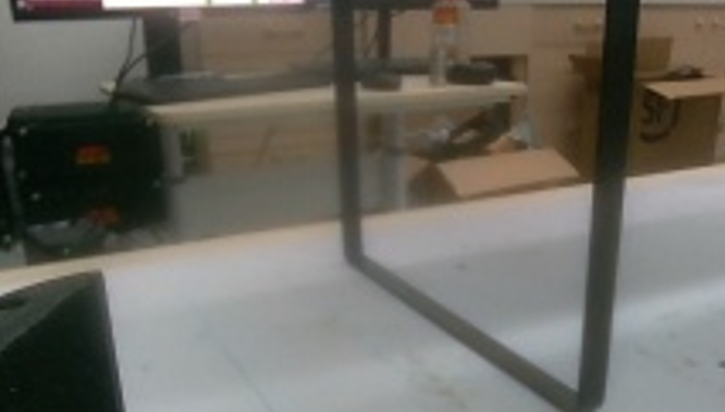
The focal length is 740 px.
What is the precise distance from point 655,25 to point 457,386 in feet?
10.47

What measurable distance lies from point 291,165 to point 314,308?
1.55m

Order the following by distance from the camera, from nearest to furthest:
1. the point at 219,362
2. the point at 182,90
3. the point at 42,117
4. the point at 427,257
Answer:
the point at 219,362, the point at 427,257, the point at 182,90, the point at 42,117

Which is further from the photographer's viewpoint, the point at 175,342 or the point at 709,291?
the point at 709,291

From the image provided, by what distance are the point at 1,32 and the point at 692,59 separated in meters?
2.79

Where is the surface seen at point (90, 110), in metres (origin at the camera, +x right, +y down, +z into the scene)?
(-0.942, -0.325, 2.669)

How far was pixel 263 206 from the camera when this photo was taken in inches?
73.98

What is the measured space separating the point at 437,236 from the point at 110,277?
191mm

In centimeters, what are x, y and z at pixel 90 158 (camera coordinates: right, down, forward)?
(-90.9, -15.4, 256.0)

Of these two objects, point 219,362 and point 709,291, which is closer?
point 219,362

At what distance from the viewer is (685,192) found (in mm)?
554

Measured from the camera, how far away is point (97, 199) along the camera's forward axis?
2586 millimetres

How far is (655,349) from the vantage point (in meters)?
0.30

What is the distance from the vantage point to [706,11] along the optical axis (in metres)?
3.16

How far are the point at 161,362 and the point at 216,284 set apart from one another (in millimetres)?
88

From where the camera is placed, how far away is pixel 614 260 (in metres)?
0.23

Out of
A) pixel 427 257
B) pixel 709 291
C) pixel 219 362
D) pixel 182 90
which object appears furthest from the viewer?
pixel 182 90

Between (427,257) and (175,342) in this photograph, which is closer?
(175,342)

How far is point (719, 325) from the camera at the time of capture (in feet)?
1.05

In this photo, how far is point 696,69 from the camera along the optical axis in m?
3.18

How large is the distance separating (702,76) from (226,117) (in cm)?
244.9

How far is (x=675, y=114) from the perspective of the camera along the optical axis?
2800 mm

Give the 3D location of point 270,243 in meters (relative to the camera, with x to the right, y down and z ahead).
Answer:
(-0.055, 0.023, 0.451)
